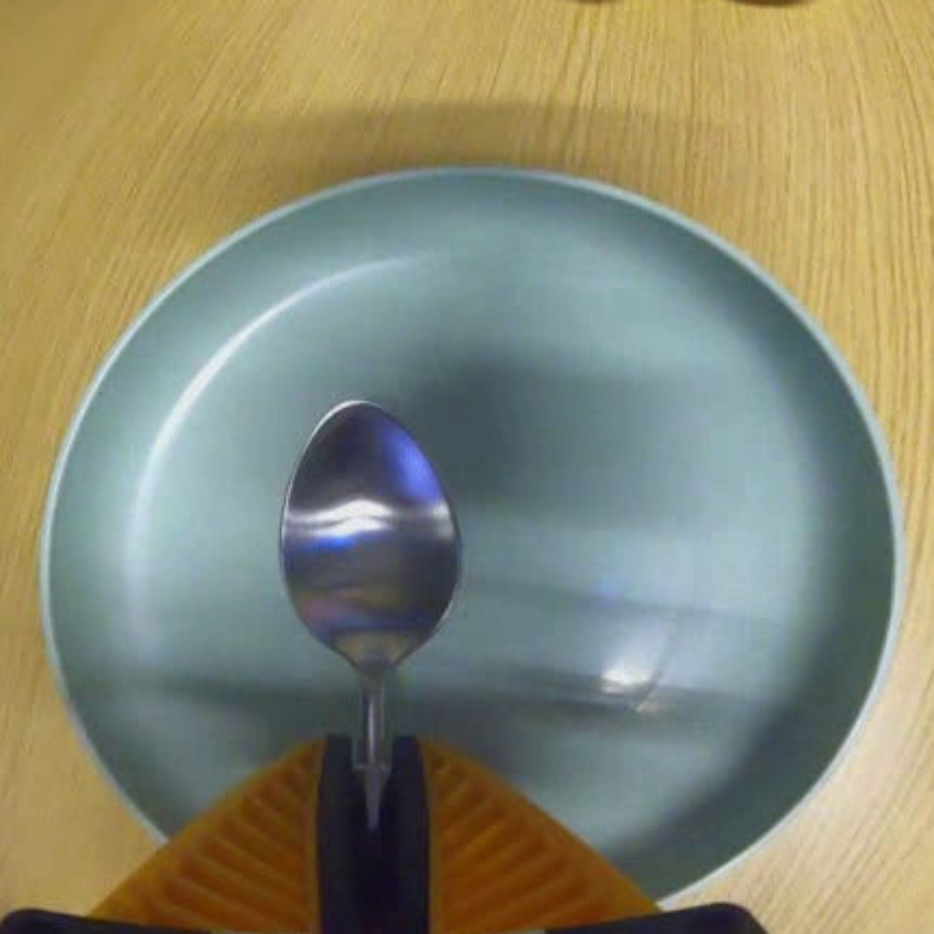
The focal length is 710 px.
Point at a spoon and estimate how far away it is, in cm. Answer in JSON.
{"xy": [369, 534], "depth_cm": 14.9}
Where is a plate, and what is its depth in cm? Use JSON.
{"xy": [618, 386], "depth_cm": 16.3}
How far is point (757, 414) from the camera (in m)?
0.151
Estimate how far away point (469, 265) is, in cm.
17.8
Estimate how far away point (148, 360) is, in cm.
17.9
